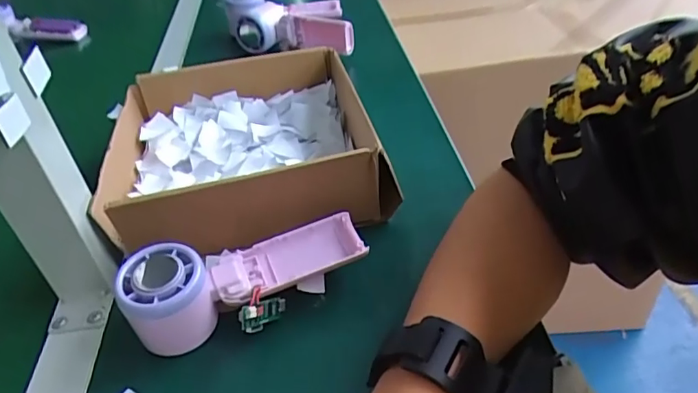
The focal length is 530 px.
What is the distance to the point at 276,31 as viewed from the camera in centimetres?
68.1

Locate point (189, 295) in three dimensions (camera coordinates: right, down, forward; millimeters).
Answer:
(-100, 62, 332)

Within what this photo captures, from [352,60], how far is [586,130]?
0.444 meters

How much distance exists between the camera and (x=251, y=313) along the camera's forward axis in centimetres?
33.5

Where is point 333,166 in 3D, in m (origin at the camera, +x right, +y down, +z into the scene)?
(-0.011, -0.022, 0.388)

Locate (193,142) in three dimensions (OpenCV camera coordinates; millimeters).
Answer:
(-147, -51, 496)

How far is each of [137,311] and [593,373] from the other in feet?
3.503

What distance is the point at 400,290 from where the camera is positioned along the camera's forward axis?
40.6cm

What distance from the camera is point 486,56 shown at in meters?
1.068

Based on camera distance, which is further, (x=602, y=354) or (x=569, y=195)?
(x=602, y=354)

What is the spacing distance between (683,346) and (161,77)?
115.5 centimetres

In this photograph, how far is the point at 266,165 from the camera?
18.51 inches

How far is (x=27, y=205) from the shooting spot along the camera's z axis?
34.2 cm

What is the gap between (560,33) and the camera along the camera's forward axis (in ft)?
3.755

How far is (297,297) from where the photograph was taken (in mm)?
379

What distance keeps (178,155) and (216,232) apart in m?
0.118

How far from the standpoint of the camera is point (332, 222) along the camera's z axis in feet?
1.303

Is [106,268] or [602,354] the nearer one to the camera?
[106,268]

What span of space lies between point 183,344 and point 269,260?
8.1 cm

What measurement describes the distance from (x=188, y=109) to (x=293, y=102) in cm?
10.5

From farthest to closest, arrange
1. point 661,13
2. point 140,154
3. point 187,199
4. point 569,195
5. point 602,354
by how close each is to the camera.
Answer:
point 661,13
point 602,354
point 140,154
point 187,199
point 569,195

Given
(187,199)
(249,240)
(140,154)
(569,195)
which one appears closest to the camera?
(569,195)

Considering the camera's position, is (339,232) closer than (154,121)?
Yes
